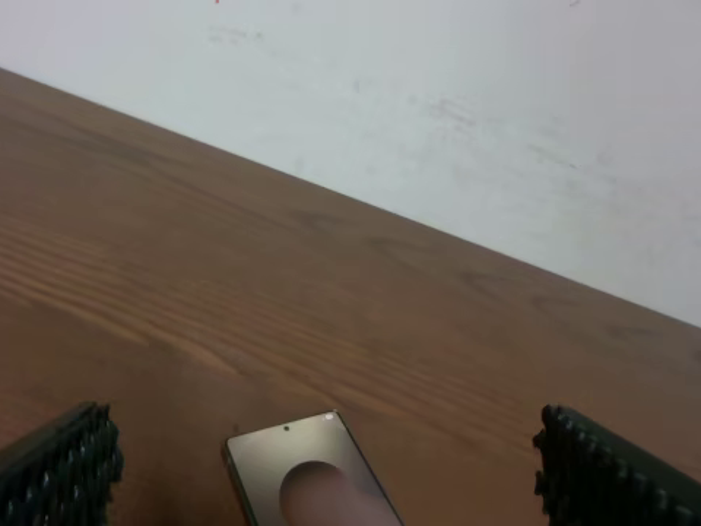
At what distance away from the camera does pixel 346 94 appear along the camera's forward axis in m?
0.556

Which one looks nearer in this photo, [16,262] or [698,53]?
[16,262]

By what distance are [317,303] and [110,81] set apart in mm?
393

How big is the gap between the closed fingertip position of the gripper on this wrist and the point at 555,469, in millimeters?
43

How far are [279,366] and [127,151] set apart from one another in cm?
31.7

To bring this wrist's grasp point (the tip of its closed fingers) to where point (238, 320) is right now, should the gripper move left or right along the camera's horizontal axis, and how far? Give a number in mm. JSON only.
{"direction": "left", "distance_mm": 80}

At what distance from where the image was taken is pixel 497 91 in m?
0.550

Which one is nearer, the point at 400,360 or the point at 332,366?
the point at 332,366

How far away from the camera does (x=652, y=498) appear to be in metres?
0.066

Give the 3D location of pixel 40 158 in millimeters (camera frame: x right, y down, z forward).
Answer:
(-286, -96, 428)

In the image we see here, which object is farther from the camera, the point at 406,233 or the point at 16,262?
the point at 406,233

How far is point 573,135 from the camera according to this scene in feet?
1.878

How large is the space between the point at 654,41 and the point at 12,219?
649 mm

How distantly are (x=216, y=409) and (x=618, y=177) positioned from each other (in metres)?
0.556

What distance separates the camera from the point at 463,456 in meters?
0.323

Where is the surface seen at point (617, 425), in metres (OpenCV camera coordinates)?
(0.234, 0.143, 0.418)

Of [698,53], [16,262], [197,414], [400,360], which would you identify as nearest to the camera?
[197,414]

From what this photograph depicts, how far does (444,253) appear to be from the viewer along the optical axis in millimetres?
582

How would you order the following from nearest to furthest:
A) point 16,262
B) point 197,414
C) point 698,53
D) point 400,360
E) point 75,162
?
point 197,414 → point 16,262 → point 400,360 → point 75,162 → point 698,53

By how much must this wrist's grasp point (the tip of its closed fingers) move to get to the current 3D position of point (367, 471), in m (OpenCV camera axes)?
(0.012, 0.086, 0.177)

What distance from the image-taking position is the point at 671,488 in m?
0.066

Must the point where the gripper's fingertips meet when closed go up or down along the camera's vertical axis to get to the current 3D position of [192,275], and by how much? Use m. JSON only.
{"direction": "up", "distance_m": 0.024}

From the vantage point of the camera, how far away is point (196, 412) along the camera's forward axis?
0.903ft

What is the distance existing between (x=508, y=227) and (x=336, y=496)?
47.1 cm

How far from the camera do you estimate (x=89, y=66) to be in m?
0.551

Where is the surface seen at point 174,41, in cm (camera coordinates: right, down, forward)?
(-20.1, -25.2, 53.4)

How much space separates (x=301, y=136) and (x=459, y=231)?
0.241 metres
